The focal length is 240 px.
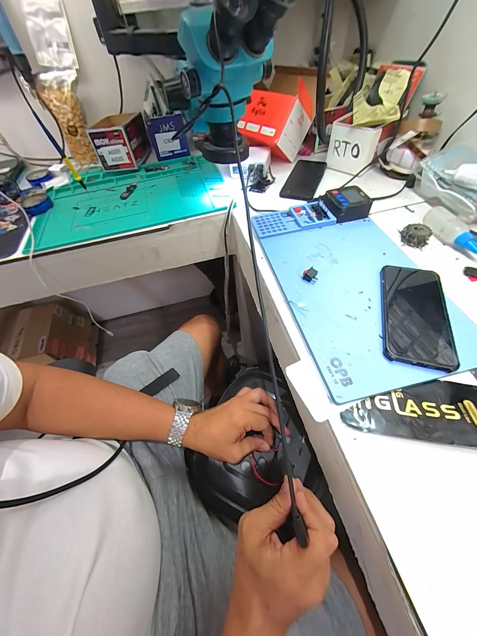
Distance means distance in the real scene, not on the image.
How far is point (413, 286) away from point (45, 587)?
512mm

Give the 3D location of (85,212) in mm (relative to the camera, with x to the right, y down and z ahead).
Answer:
(-362, -249, 575)

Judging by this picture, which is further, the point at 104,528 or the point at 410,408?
the point at 410,408

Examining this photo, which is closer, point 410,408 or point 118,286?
point 410,408

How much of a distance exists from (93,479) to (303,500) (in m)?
0.232

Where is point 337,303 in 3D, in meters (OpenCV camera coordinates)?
(0.145, -0.022, 0.356)

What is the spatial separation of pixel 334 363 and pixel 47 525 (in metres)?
0.330

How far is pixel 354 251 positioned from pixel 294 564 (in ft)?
1.368

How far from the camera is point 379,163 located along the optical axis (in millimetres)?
595

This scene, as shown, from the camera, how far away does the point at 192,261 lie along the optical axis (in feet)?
1.965

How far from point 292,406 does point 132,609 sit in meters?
0.310

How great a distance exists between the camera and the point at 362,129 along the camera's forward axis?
53.0cm

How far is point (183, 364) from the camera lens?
0.548 meters

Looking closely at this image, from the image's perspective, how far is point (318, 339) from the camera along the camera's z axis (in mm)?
319

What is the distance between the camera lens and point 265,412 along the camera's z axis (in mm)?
386

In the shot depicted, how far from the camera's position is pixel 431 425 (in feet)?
0.841

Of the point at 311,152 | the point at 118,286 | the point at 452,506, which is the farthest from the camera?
the point at 118,286

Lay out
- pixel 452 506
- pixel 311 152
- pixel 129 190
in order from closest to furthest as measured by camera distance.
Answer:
pixel 452 506, pixel 129 190, pixel 311 152

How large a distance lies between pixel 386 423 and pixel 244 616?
0.226m

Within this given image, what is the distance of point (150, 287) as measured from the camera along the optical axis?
47.04 inches

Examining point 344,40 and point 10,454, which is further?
point 344,40

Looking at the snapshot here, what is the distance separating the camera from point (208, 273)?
1042 mm

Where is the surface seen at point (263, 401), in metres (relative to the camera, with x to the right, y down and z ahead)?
(0.041, 0.139, 0.403)
